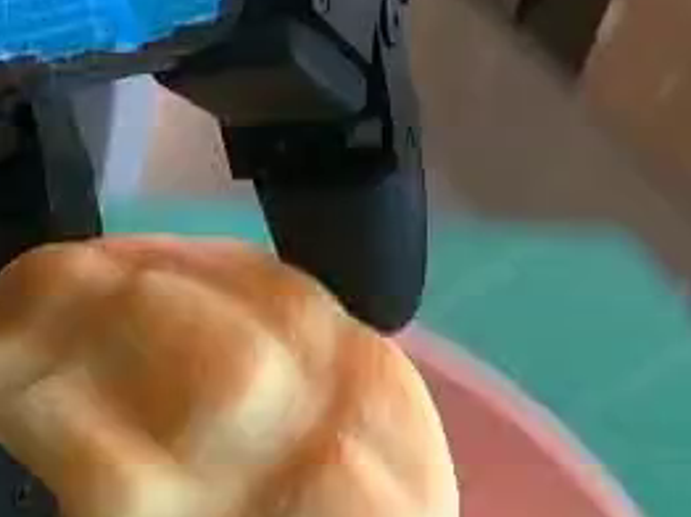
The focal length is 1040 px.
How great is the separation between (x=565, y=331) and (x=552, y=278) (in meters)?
0.039

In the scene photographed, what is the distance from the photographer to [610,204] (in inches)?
74.11

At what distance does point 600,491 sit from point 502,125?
73.62 inches

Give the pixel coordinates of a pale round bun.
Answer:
(233, 489)

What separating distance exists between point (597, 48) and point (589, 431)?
7.042 feet

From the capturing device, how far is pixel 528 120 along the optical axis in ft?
6.885

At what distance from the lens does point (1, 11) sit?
0.066 metres

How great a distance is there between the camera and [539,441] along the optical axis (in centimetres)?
23.8

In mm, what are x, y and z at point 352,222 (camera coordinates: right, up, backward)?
(1, 5, -152)

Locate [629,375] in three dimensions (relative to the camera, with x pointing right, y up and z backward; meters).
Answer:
(0.110, -0.046, -0.424)

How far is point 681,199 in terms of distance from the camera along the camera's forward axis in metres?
1.978

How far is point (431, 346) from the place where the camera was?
25.6 cm

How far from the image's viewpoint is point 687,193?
1.994 meters

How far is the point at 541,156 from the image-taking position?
1971mm

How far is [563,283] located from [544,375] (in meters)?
0.071
